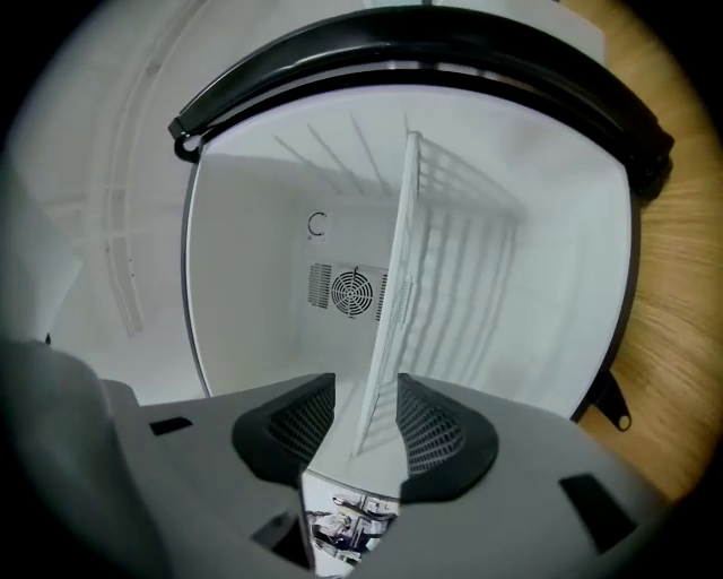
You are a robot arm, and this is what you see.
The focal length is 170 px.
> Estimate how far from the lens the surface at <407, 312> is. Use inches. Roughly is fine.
roughly 11 in
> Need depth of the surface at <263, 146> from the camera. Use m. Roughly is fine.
roughly 0.13 m
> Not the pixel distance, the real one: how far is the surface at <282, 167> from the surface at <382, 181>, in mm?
roughly 126 mm
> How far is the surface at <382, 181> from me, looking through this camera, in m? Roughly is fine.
roughly 0.20 m
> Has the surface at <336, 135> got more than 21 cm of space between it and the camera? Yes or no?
no
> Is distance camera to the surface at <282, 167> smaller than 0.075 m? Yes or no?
no
